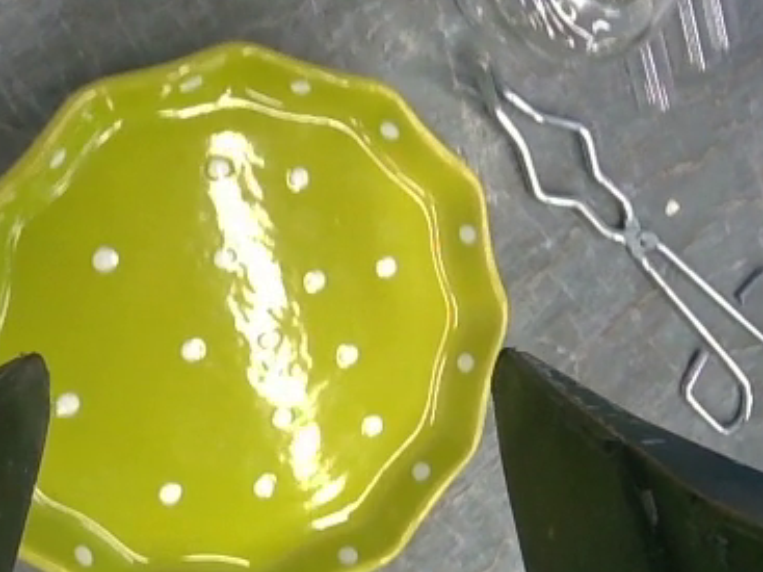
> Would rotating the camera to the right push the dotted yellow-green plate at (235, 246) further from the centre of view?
yes
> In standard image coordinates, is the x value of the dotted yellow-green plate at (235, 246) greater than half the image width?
no
